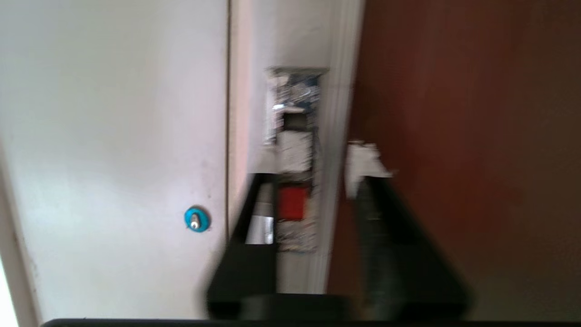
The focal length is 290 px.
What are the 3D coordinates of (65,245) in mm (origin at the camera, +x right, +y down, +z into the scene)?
(-449, 162, 580)

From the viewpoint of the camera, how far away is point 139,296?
583 millimetres

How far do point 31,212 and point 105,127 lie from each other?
26.2 centimetres

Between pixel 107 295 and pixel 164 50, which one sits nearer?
pixel 164 50

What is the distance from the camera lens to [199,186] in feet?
1.630

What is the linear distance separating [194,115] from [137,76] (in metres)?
0.108

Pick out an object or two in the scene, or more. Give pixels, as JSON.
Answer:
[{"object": "red-marked latch", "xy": [292, 204]}]

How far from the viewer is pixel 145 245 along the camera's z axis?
0.547m

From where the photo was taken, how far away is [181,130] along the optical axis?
1.548 feet

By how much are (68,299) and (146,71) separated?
52.8 centimetres

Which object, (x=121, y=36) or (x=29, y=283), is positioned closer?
(x=121, y=36)

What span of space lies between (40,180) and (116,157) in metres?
0.178

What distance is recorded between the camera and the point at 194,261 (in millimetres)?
540

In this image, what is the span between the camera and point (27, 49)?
18.71 inches

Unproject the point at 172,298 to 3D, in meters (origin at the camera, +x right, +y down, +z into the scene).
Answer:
(-0.231, 0.263, 0.570)

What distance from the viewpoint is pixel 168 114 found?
467mm

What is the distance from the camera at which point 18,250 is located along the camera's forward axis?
61.3cm
